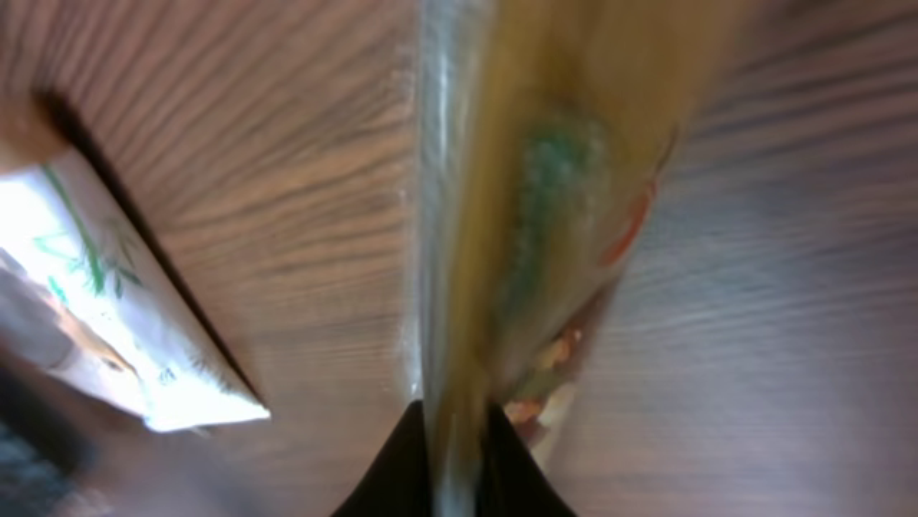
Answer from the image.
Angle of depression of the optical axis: 49 degrees
